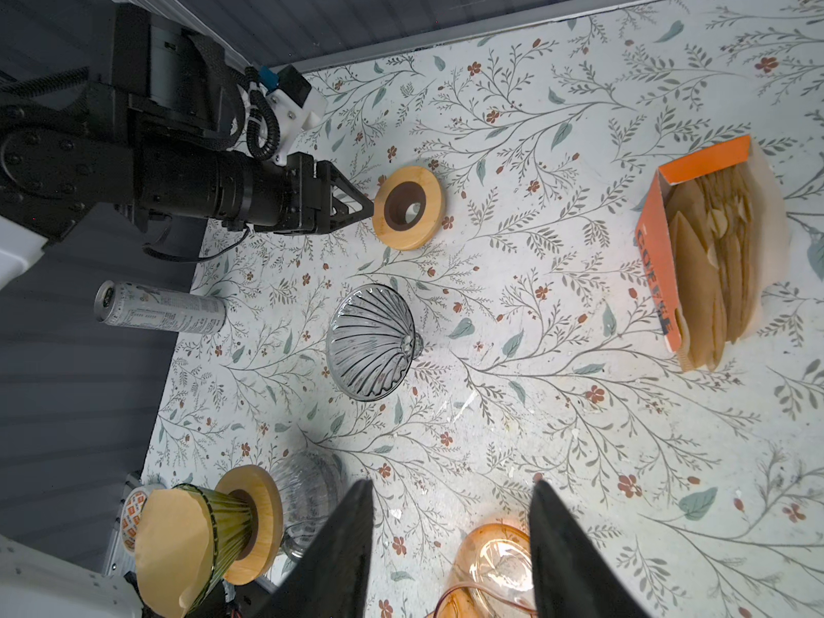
Keeping the coffee filters visible while masking the green dripper, from which side of the image should a card slide in: right or left?
A. left
B. right
Answer: A.
To set a block down between the coffee filters and the green dripper in the image, which side of the coffee filters should it go on, right or left?
A. left
B. right
Answer: A.
